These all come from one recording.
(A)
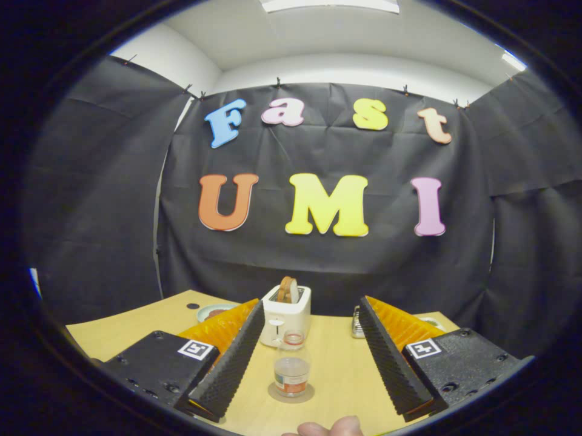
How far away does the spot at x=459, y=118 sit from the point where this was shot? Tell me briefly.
The depth of the spot at x=459, y=118 is 702mm.
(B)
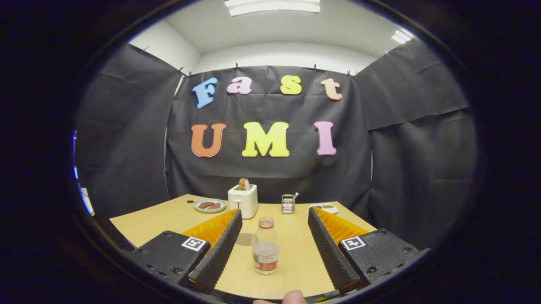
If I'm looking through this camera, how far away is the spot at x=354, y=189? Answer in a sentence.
From the viewpoint of this photo, the spot at x=354, y=189 is 935mm away.
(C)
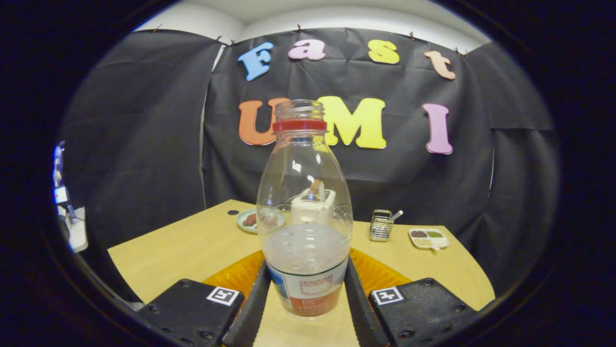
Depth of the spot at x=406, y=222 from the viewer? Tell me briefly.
The camera is separated from the spot at x=406, y=222 by 745mm.
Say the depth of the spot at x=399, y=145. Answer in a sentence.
Along the camera's viewing axis, the spot at x=399, y=145 is 740mm out.
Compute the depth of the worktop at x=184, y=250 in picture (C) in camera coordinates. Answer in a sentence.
The range from the camera to the worktop at x=184, y=250 in picture (C) is 409mm.
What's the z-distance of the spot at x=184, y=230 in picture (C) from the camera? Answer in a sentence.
The z-distance from the camera to the spot at x=184, y=230 in picture (C) is 542mm.
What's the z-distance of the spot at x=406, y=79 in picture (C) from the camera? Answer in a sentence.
Along the camera's viewing axis, the spot at x=406, y=79 in picture (C) is 708mm out.
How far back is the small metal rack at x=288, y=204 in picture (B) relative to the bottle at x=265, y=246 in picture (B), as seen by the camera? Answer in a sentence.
With the bottle at x=265, y=246 in picture (B) set to zero depth, the small metal rack at x=288, y=204 in picture (B) sits at 484mm.
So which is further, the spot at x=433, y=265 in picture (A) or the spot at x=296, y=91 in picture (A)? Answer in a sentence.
Ranking the spot at x=433, y=265 in picture (A) and the spot at x=296, y=91 in picture (A) by depth, the farther comes out as the spot at x=296, y=91 in picture (A).
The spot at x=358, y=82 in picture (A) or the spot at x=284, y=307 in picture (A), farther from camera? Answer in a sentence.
Out of the spot at x=358, y=82 in picture (A) and the spot at x=284, y=307 in picture (A), the one further from the camera is the spot at x=358, y=82 in picture (A).
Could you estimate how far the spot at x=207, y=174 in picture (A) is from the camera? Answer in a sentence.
The scene depth at the spot at x=207, y=174 in picture (A) is 1031mm.
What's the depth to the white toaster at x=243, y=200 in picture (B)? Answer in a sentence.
Judging by eye, the white toaster at x=243, y=200 in picture (B) is 610mm from the camera.
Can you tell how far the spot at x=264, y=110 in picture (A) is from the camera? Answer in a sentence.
The scene depth at the spot at x=264, y=110 in picture (A) is 1037mm.
